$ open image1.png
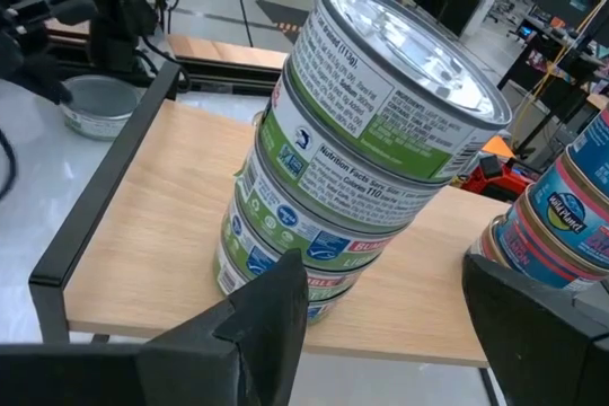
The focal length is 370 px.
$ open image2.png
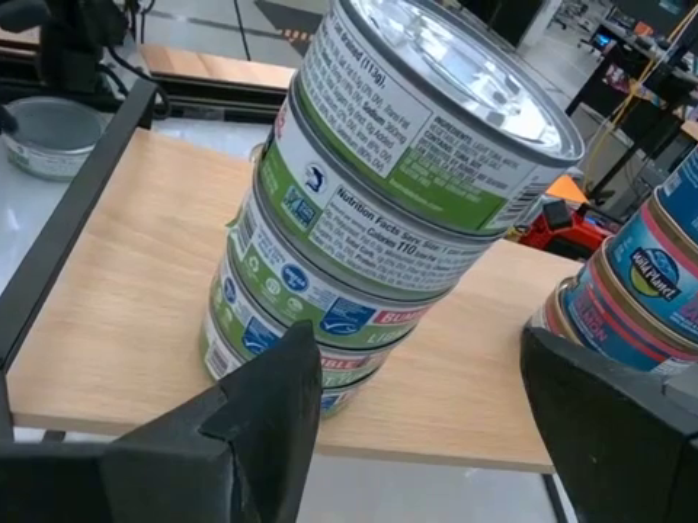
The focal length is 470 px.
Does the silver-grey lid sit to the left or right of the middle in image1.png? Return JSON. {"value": "right"}
